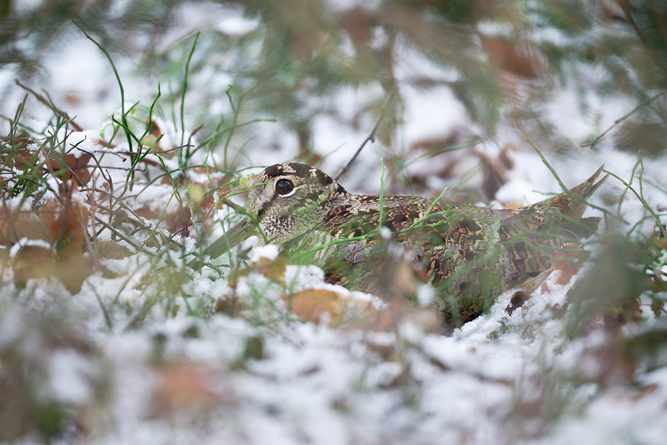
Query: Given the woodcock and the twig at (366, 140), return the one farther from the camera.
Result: The twig is farther.
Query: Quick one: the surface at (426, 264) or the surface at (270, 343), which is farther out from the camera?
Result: The surface at (426, 264), by depth.
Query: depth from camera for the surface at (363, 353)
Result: Somewhere near 30.8 cm.
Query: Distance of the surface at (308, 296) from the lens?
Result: Estimated at 35.1 cm.
